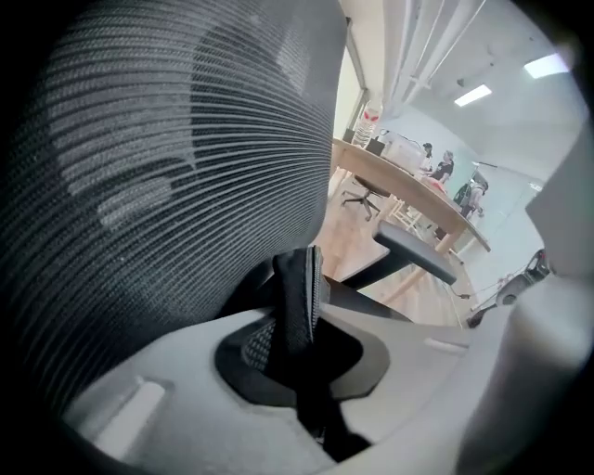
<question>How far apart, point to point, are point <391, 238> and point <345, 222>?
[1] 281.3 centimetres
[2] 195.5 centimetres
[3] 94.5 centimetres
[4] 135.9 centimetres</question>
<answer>4</answer>
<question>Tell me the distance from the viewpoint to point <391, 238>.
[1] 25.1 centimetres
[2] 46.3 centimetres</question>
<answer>1</answer>
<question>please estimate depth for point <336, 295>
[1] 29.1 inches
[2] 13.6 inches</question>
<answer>2</answer>
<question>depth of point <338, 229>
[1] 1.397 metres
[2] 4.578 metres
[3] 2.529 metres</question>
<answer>1</answer>
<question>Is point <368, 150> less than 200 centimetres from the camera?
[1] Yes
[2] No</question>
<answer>1</answer>
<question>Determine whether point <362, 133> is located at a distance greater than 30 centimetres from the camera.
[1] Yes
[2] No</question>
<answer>1</answer>
